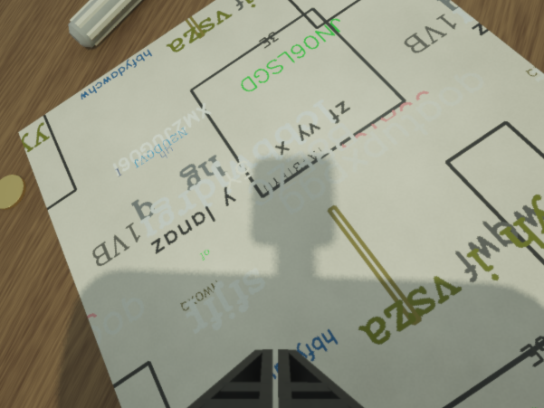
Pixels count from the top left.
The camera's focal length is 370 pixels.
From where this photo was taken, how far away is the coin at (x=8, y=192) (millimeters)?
The depth is 183 mm.
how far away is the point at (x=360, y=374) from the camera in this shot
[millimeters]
It's 125 mm away.
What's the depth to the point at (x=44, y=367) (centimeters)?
It's about 15.0 cm away.
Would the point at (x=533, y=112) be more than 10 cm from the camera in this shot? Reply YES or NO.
YES
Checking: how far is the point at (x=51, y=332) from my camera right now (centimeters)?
15.5 cm.
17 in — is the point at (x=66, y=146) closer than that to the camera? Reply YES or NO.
YES
